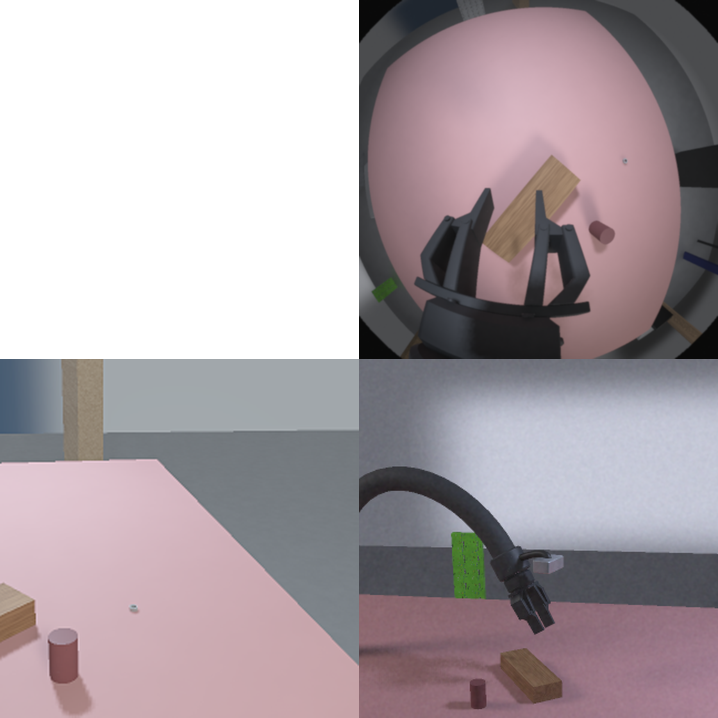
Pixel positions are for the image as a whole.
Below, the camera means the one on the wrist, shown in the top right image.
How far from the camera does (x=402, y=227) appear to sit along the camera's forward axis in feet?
0.688

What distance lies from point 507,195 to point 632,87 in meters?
0.402

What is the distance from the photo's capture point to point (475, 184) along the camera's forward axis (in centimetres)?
22.5

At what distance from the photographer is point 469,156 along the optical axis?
0.225 m

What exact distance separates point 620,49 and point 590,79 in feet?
0.795

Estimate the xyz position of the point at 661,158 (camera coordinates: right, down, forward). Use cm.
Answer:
(30.8, -5.2, 25.3)

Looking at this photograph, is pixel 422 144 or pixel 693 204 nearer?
pixel 422 144

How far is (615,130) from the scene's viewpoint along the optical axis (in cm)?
24.4

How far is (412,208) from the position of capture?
0.701 feet

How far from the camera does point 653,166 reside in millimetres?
250

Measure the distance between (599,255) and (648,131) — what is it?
0.305 metres

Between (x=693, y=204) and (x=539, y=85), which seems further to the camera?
(x=693, y=204)

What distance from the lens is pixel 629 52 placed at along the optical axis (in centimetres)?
119.6

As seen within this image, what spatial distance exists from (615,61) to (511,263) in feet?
1.813

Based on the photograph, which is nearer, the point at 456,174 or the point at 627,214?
the point at 456,174

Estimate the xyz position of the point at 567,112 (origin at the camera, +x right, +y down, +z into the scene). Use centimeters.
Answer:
(5.4, -12.5, 23.7)

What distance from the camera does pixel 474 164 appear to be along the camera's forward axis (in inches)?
8.87
